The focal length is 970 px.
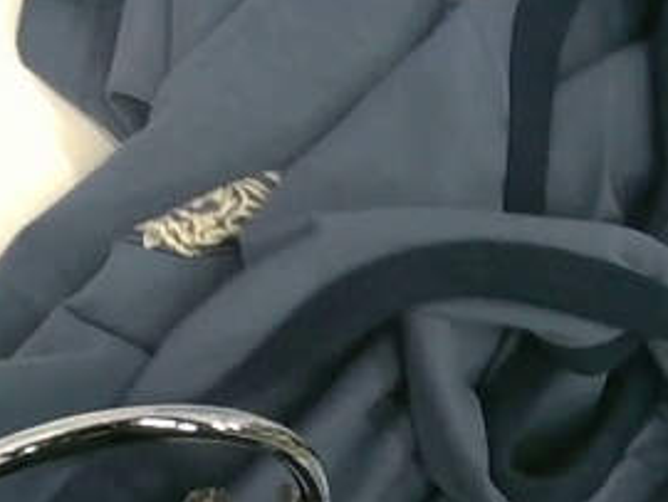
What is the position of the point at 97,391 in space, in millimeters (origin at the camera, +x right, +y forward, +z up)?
(-60, 240, -36)

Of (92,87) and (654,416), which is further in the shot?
(92,87)

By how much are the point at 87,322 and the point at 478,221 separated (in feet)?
0.35

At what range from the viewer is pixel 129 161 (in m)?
0.26

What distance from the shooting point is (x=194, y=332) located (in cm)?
24.5

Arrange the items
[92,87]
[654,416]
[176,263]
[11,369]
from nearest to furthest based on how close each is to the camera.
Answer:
[11,369], [176,263], [654,416], [92,87]

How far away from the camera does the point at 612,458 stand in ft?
0.86

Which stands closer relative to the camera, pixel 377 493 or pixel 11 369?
pixel 11 369

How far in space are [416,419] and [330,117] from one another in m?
0.08

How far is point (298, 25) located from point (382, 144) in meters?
0.04

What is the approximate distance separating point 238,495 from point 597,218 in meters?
0.12

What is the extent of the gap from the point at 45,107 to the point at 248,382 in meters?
0.12

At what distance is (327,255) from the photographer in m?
0.25

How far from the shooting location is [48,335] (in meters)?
0.26

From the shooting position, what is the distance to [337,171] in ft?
0.85

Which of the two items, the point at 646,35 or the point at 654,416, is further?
the point at 646,35

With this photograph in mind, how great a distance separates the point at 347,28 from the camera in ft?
0.88

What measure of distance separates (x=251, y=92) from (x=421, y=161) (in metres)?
0.05

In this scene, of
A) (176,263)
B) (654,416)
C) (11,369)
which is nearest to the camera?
(11,369)

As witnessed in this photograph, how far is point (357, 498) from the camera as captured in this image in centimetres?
25.8

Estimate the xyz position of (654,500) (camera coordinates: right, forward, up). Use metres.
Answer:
(0.090, 0.272, -0.070)

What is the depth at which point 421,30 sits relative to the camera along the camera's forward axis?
0.919 ft

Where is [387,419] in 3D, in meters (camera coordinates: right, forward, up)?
(0.015, 0.267, -0.047)
